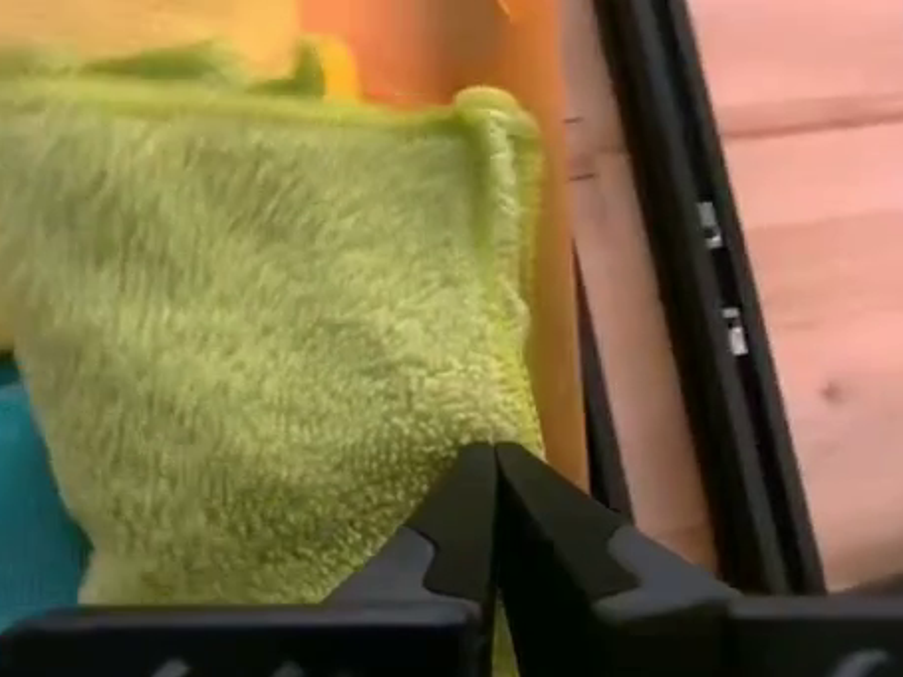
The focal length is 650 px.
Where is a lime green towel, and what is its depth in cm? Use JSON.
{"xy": [257, 247], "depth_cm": 11.1}
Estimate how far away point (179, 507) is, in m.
0.11
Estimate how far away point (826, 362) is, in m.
0.22
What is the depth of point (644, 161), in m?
0.21
